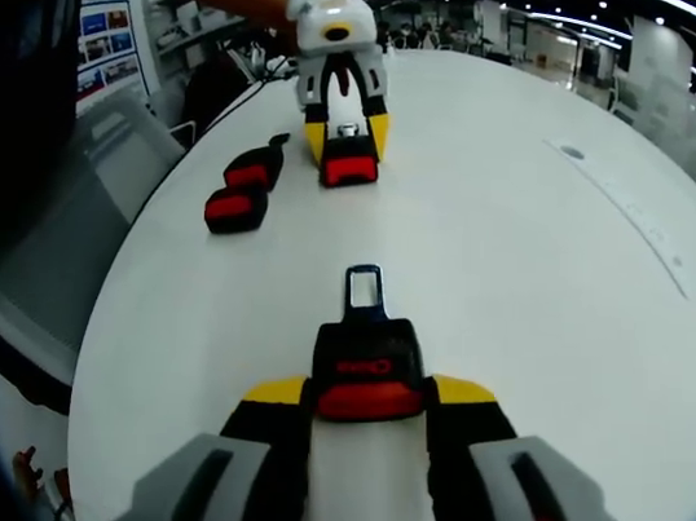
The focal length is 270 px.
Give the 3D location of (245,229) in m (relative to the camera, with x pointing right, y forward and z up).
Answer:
(-0.086, 0.216, 0.026)

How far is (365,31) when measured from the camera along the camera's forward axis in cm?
18.8

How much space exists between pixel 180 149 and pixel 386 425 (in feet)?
1.814

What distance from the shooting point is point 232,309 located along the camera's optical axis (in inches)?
6.67

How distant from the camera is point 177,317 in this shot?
0.169 m

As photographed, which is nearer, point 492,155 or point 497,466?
point 497,466

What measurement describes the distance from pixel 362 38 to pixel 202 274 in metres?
0.257

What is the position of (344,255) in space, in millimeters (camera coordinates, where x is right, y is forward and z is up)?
(-2, 189, 4)

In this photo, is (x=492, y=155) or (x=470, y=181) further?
(x=492, y=155)

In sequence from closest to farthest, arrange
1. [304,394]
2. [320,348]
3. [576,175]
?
[304,394], [320,348], [576,175]

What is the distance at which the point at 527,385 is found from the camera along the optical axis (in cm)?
11.0

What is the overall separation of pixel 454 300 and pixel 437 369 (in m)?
0.045

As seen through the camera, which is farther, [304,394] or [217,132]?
[217,132]

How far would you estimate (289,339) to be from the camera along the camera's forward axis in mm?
151

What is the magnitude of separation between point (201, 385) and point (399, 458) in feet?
0.385

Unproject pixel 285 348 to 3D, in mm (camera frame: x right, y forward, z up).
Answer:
(-36, 147, -50)

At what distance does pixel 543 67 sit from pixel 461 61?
5.340 meters

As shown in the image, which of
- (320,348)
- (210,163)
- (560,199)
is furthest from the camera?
(210,163)

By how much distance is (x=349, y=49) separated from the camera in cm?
21.8

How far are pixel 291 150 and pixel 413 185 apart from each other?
17.1cm

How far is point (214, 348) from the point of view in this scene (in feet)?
0.495

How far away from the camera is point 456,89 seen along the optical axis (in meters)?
0.481

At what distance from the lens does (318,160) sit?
0.871 feet
